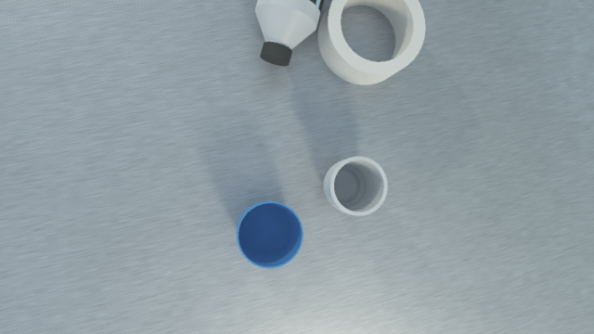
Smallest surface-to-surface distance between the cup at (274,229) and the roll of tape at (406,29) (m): 0.15
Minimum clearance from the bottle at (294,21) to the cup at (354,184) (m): 0.11
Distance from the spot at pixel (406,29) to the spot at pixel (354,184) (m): 0.17
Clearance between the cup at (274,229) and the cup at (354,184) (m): 0.04
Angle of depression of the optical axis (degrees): 81
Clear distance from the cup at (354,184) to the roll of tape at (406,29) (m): 0.08
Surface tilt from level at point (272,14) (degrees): 46
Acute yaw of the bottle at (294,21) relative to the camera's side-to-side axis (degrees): 75
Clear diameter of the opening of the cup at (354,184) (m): 0.05
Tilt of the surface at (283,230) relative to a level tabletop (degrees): 1
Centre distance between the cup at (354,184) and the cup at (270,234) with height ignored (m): 0.09
